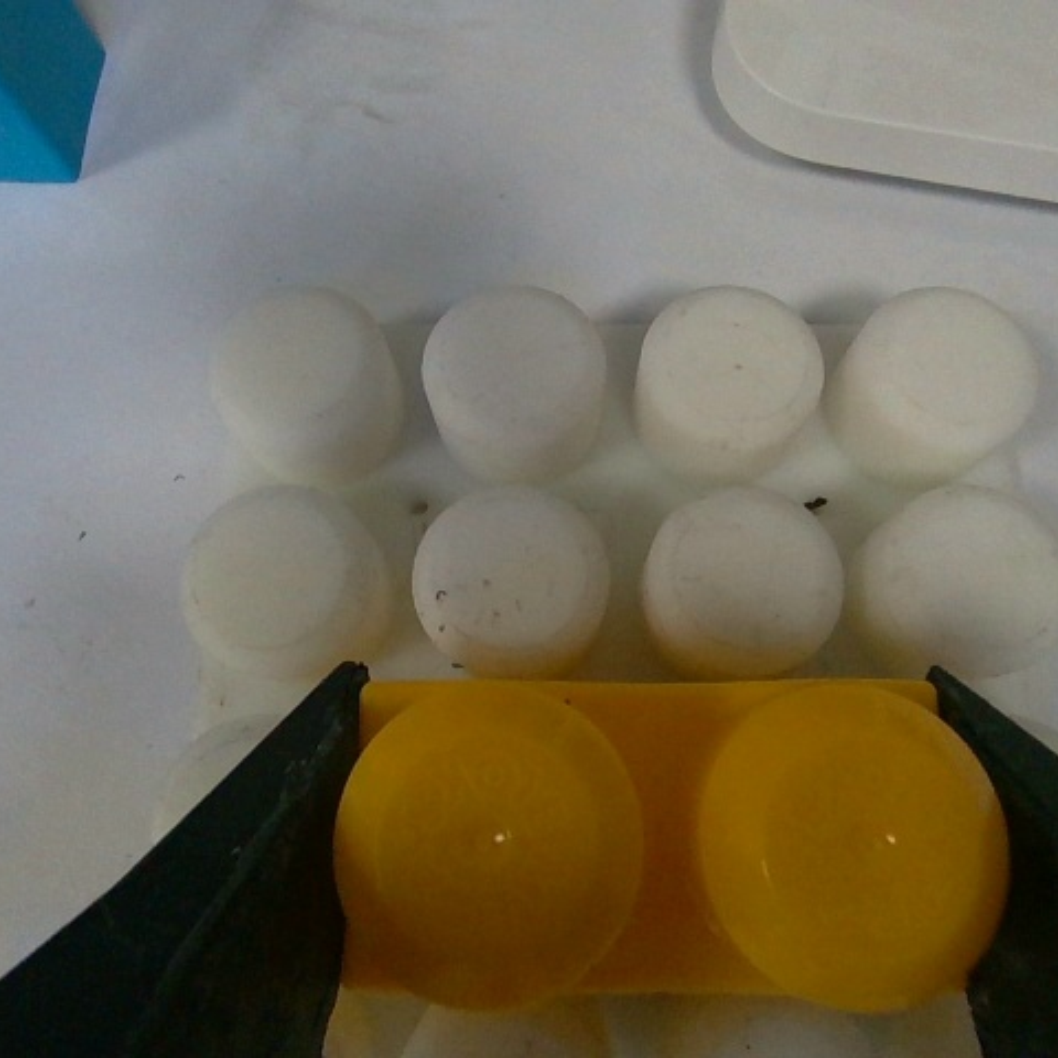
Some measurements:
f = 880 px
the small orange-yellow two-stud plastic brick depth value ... 6.9 cm
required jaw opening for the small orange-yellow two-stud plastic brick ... 2.8 cm
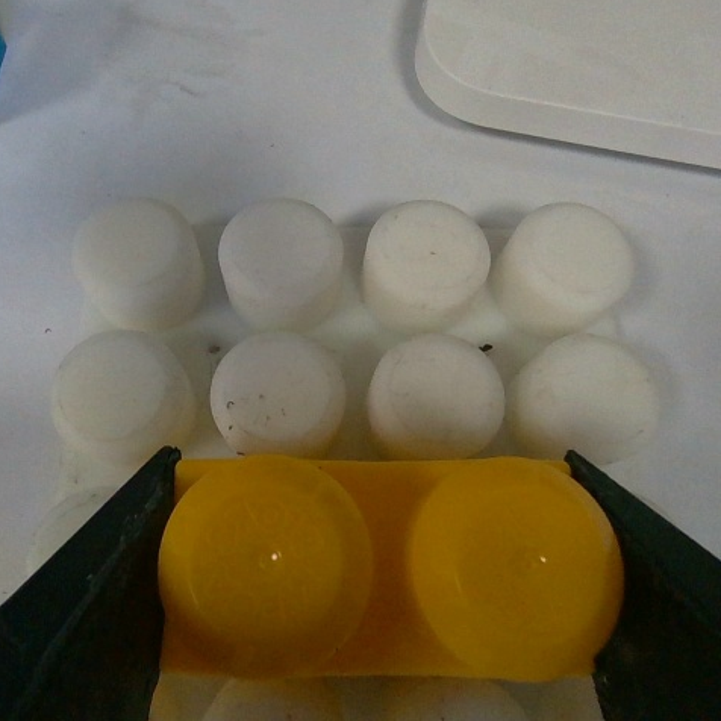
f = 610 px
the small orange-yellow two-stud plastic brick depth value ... 6.8 cm
